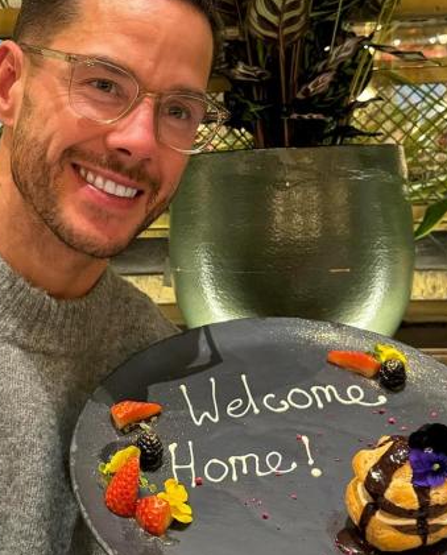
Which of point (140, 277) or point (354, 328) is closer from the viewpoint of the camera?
point (354, 328)

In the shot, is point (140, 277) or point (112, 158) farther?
point (140, 277)

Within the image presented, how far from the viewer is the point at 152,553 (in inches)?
36.9

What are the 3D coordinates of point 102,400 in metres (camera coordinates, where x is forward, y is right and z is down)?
(1.07, -0.11, 0.12)

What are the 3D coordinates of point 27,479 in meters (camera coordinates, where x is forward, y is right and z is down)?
(1.06, -0.18, 0.19)

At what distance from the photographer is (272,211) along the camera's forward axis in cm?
129

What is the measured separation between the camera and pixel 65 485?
43.1 inches

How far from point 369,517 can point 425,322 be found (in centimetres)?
76

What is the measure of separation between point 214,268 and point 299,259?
10cm

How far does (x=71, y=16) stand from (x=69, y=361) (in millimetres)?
333

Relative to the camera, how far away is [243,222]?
1292mm

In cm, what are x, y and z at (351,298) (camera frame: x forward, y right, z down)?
(131, 14, 2)

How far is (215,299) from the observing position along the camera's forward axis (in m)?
1.33

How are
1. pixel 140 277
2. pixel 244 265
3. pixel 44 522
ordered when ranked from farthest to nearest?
pixel 140 277 > pixel 244 265 > pixel 44 522

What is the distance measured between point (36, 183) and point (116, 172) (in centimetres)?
8

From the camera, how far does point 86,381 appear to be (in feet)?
3.77

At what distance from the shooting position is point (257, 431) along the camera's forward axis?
108 cm

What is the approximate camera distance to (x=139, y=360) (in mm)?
1118

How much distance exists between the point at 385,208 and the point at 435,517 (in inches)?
18.3

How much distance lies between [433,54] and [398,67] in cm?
8

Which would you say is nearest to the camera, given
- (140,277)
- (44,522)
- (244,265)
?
(44,522)

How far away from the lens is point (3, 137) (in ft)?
3.75

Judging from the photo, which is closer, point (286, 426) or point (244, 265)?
point (286, 426)
